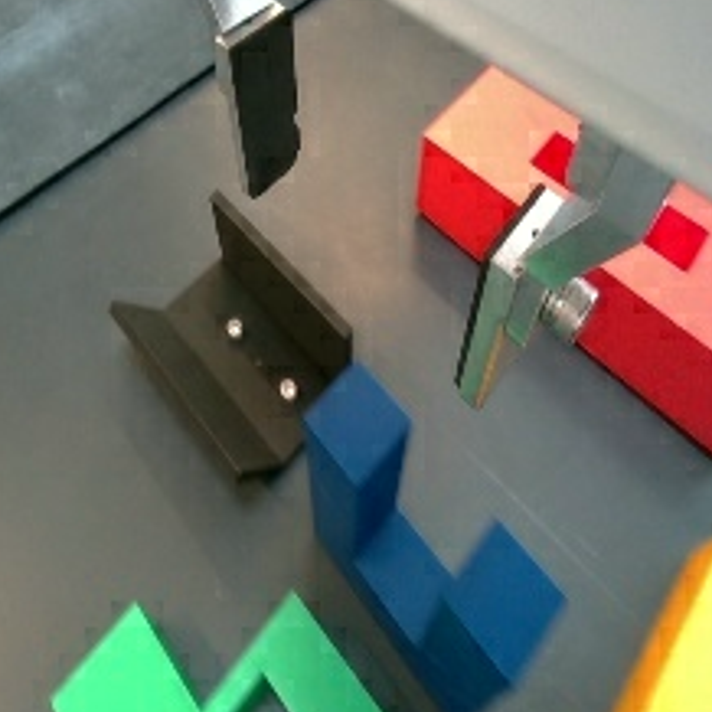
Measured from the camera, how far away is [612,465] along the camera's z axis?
0.300 meters

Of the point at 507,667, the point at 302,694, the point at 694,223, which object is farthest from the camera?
the point at 694,223

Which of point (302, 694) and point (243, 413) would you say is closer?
point (302, 694)

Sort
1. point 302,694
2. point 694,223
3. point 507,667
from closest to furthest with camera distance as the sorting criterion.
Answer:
point 507,667, point 302,694, point 694,223

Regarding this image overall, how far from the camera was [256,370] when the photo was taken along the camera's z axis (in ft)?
1.033

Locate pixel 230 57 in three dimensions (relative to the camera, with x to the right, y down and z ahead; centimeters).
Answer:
(-2.9, -5.2, 11.8)

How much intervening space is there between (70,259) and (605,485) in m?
0.372

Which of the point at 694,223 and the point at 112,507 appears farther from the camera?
the point at 694,223

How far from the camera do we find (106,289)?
0.349 metres

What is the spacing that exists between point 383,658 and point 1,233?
35.4cm

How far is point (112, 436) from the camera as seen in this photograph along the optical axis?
301 mm

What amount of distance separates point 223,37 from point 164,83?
1.189ft

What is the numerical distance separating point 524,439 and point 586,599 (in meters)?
0.073

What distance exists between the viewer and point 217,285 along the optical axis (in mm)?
343

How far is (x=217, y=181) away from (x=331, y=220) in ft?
0.315

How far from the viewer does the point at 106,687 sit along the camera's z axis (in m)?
0.217

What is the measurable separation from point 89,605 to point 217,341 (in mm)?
134

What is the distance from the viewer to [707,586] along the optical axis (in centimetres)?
23.5

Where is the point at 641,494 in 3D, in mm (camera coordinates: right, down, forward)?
(162, 59, 293)

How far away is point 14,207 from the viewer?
381mm

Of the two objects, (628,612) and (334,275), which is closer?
(628,612)

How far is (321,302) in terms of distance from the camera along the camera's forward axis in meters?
0.284

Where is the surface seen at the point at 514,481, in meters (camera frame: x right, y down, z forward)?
(0.091, 0.054, 0.294)
